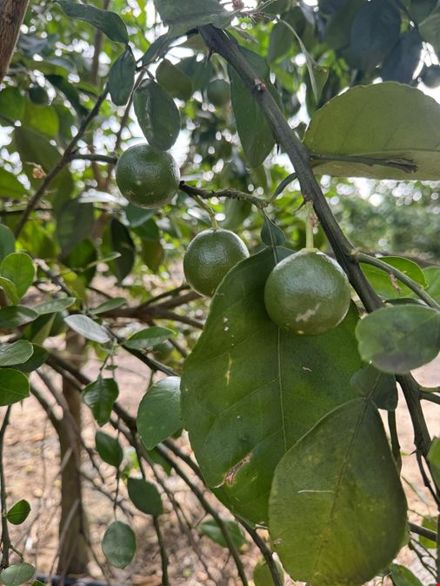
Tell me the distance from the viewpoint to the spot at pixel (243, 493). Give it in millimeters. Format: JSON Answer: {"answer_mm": 380}
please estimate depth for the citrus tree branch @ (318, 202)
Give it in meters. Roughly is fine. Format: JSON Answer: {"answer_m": 0.37}
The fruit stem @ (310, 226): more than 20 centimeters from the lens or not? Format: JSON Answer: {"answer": true}
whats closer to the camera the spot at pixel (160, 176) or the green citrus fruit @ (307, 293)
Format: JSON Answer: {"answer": "green citrus fruit @ (307, 293)"}
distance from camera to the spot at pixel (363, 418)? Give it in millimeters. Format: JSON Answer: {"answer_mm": 354}
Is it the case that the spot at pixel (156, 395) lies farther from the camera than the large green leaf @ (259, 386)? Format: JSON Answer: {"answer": true}
